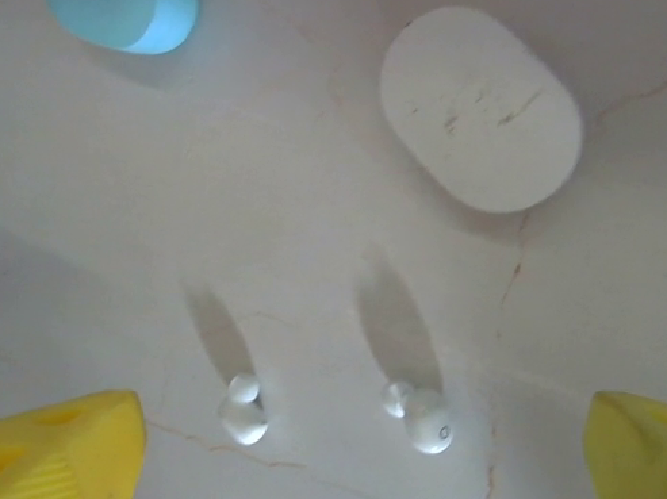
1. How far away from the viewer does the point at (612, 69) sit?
140 mm.
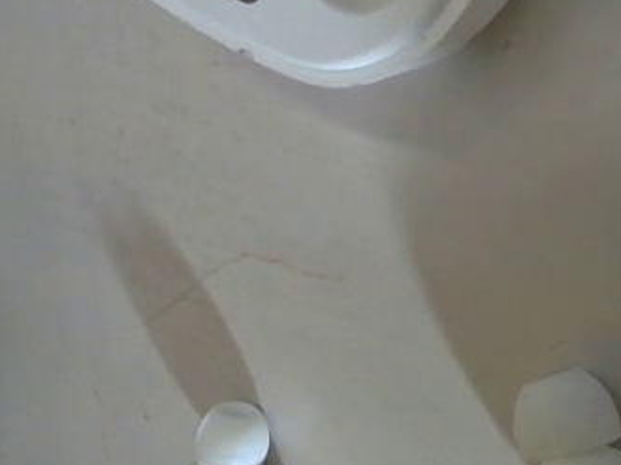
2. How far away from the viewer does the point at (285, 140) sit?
107 mm.
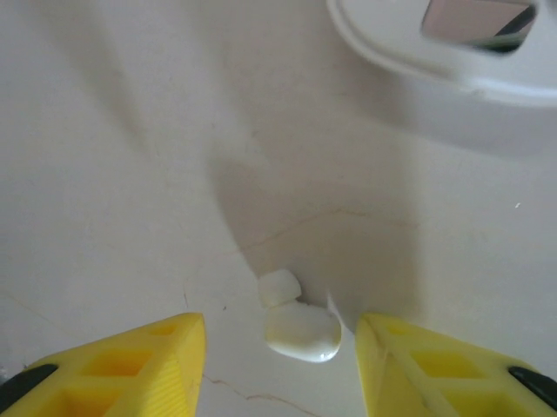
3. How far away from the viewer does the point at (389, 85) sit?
78 mm.
